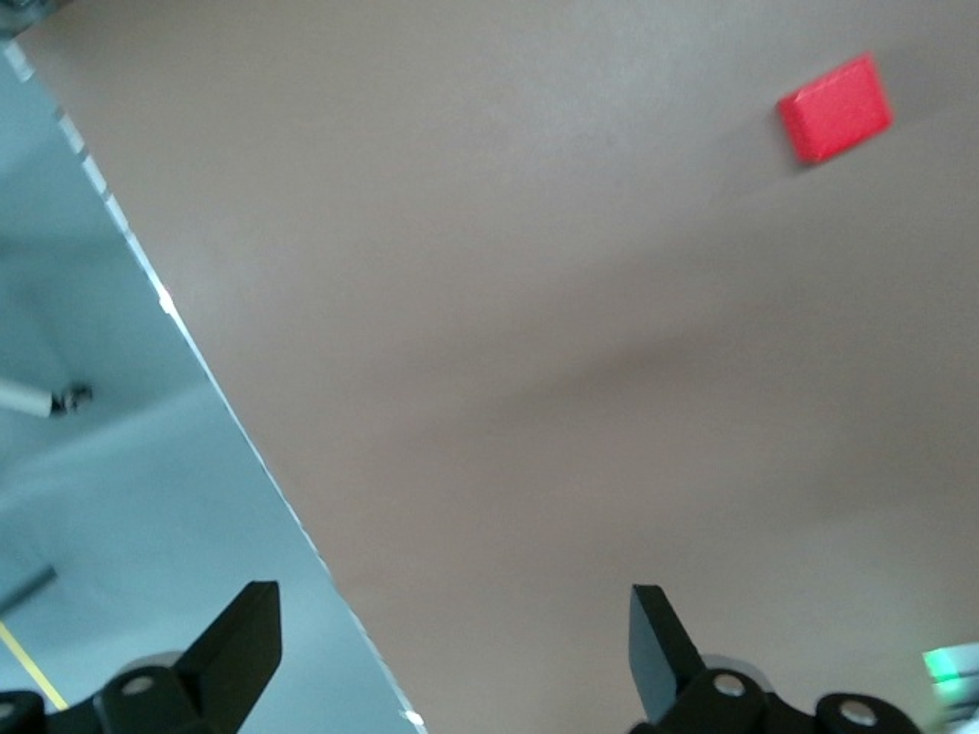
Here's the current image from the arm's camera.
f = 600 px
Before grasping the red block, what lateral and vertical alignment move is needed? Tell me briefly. 9.4 inches to the right and 8.6 inches up.
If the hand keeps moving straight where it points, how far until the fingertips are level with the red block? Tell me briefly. 9.6 inches in the pointing direction.
